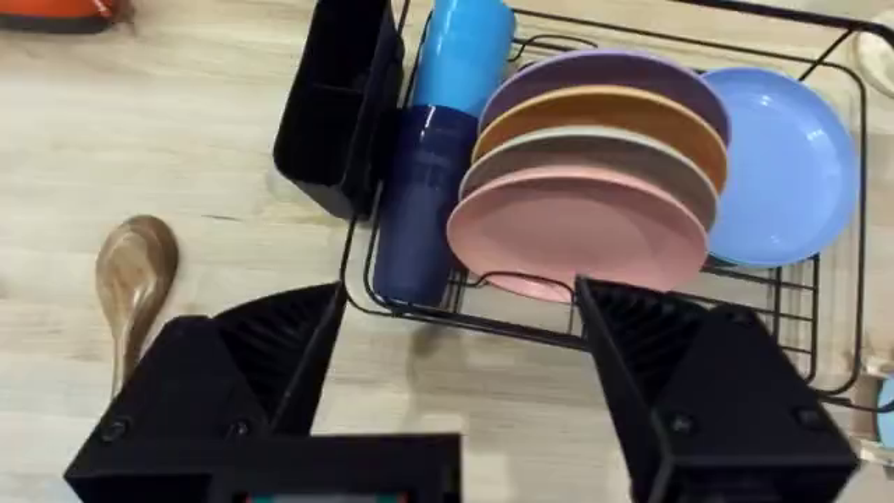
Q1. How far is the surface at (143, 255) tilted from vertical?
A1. Approximately 81 degrees

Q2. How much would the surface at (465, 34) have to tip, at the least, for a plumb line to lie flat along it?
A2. Approximately 83 degrees

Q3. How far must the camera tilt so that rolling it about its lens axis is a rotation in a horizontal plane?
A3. Approximately 12 degrees

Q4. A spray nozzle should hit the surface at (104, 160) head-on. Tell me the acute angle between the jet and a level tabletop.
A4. Approximately 90 degrees

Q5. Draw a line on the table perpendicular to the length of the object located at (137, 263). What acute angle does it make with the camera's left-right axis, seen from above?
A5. Approximately 2 degrees

